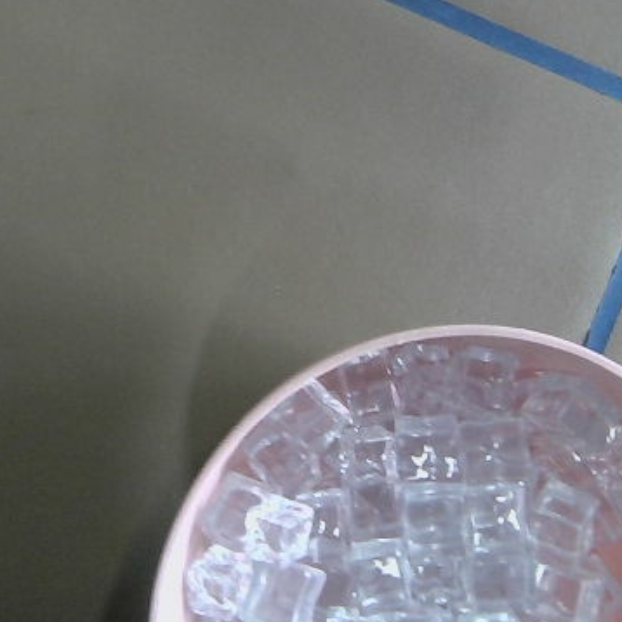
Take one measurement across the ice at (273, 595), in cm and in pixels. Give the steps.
Physical size ≈ 2.4 cm
Edges: (251, 589), (313, 606)
Size in pixels = √((313 − 251)² + (606 − 589)²) = 64 px
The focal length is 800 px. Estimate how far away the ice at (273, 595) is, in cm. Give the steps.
Distance = focal length × physical size ÷ size in pixels = 800 × 2.4 ÷ 64 = 30.0 cm
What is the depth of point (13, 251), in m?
0.347
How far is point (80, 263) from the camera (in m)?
0.349
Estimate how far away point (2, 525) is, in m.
0.348
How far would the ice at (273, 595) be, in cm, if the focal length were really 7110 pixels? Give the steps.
Distance = focal length × physical size ÷ size in pixels = 7110 × 2.4 ÷ 64 = 266.6 cm
